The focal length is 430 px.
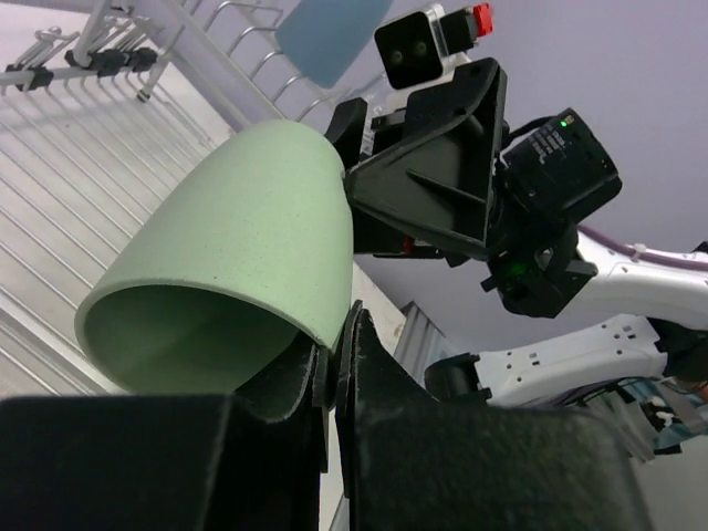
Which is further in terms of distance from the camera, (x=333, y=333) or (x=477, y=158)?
(x=477, y=158)

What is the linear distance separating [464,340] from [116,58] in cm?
71.4

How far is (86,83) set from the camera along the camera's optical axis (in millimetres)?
550

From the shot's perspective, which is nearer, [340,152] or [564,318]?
[340,152]

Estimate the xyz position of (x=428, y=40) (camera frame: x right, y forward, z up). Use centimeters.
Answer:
(4.1, 26.0, 13.8)

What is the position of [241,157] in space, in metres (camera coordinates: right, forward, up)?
(-0.040, 0.145, 0.038)

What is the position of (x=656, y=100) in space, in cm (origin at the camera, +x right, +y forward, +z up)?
(41.9, 60.4, 23.9)

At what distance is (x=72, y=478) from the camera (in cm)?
3.3

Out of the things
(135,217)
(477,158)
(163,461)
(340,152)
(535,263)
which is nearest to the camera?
(163,461)

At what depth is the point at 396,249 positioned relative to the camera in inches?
9.71

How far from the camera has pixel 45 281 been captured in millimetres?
374

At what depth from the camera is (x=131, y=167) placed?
0.526 metres

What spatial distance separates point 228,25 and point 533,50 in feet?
1.639

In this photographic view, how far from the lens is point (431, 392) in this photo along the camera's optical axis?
1.719ft

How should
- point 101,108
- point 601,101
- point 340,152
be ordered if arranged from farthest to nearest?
point 601,101, point 101,108, point 340,152

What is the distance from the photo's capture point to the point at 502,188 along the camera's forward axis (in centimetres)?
29.9

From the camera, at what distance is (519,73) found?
2.088 feet

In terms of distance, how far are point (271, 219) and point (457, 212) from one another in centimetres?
11.4

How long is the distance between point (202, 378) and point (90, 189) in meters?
0.418

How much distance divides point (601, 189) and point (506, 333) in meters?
0.573

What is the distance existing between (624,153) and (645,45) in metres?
0.144

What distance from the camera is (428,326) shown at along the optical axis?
33.03 inches

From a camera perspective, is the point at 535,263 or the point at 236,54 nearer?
the point at 535,263
